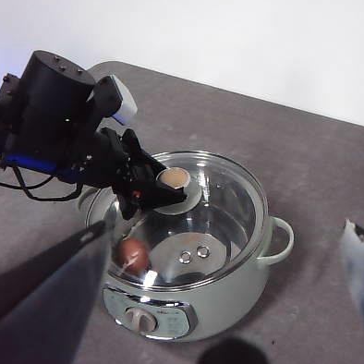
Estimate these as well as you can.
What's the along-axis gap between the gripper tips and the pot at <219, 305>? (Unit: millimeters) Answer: about 281 millimeters
